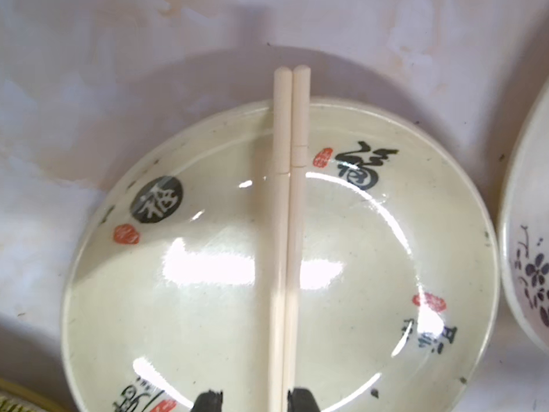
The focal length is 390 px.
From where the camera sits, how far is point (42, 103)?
0.372 feet

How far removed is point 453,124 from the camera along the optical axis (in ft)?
0.469

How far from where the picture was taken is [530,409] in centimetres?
20.2

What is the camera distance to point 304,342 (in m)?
0.158

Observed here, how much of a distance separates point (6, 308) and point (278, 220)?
0.101m

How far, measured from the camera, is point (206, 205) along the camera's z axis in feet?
0.421

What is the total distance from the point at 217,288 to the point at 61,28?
3.66 inches

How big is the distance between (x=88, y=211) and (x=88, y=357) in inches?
1.79

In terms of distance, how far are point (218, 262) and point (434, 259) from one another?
8.1 centimetres

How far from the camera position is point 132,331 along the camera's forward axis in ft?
0.449

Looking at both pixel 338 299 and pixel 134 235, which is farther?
pixel 338 299

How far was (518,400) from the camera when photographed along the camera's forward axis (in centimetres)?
19.9

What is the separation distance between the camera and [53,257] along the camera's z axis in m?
0.129

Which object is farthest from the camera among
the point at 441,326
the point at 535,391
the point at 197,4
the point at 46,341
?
the point at 535,391

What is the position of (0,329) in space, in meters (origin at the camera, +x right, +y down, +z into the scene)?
(-0.098, 0.041, 0.134)

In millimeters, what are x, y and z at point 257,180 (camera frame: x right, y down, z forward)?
(-6, -8, 128)

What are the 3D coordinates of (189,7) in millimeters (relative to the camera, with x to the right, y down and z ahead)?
(-26, -55, 113)

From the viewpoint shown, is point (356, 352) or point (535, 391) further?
point (535, 391)

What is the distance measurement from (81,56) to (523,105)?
151 millimetres

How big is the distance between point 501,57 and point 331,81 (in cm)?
6.0

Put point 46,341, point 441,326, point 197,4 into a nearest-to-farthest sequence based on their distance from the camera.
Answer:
point 197,4
point 46,341
point 441,326

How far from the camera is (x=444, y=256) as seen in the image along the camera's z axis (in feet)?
0.494

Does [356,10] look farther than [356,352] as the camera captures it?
No
